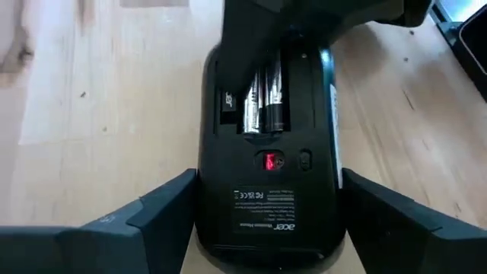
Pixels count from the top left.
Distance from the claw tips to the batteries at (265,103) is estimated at 0.035m.
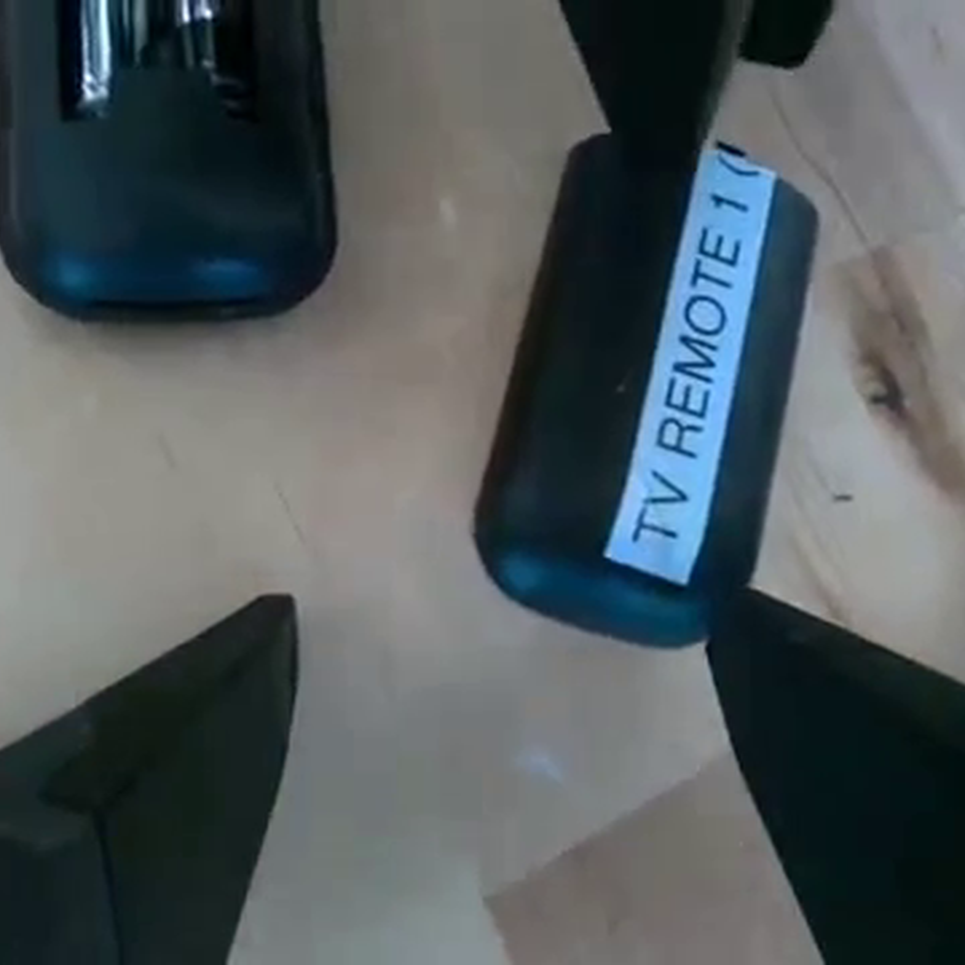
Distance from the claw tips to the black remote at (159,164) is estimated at 0.072m.
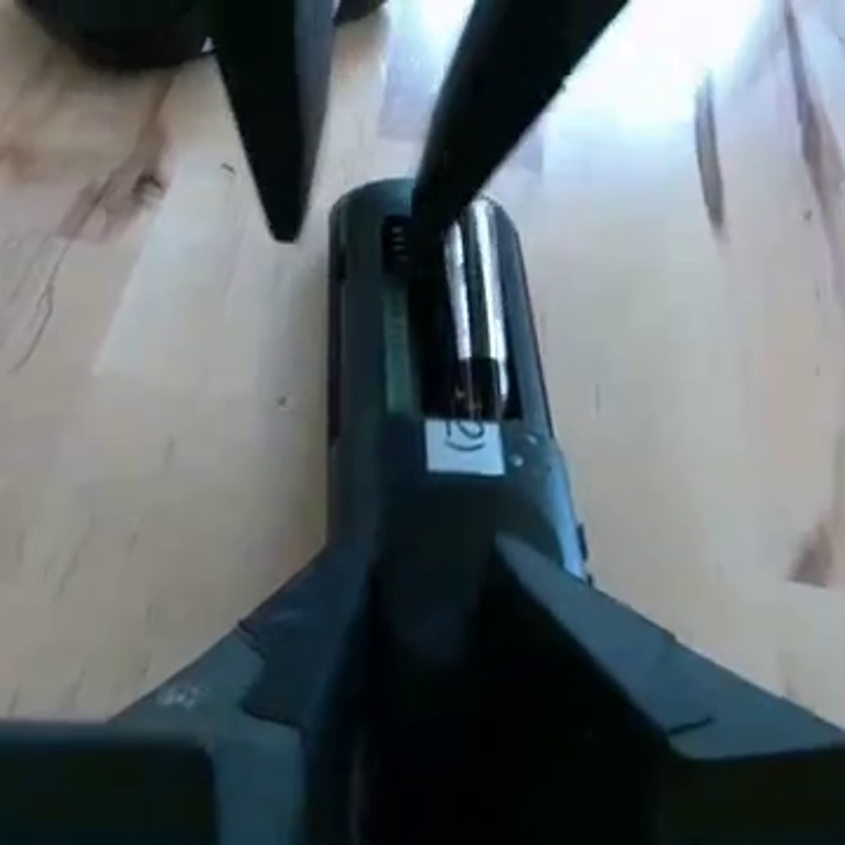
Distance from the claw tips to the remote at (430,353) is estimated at 0.041m.
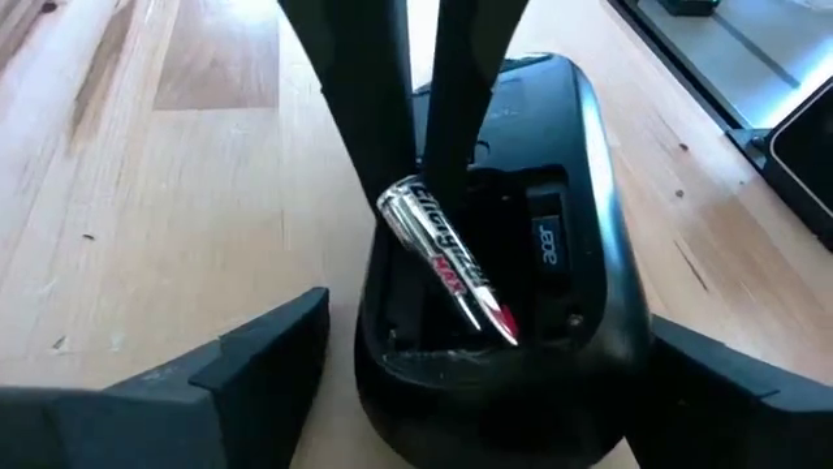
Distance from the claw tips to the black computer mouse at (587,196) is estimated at 0.044m.
